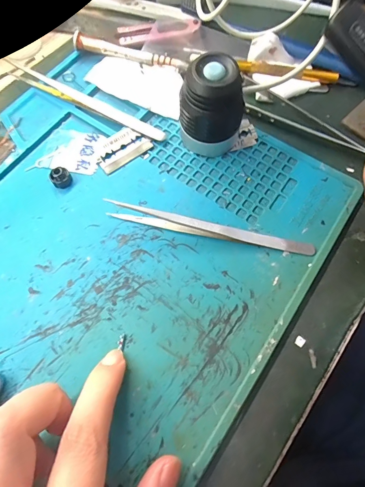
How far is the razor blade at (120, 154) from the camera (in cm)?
22.5
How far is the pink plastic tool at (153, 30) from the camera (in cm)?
26.4
